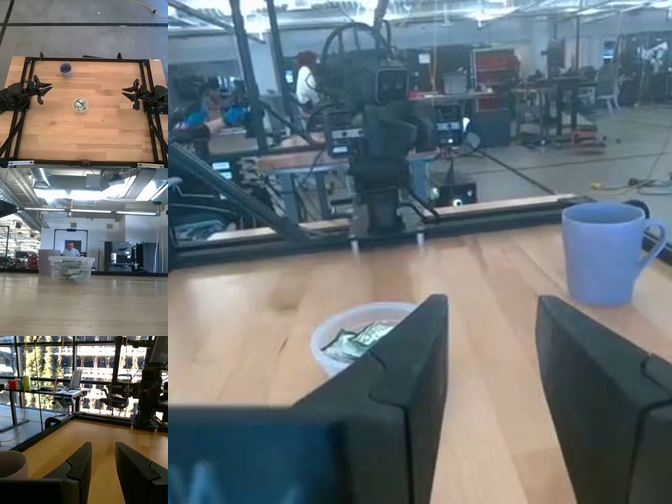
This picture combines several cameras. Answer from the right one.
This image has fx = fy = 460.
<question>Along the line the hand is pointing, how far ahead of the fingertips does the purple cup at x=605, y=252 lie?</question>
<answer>14.0 inches</answer>
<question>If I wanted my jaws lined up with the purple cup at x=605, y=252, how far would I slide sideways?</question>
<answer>right 6.0 inches</answer>
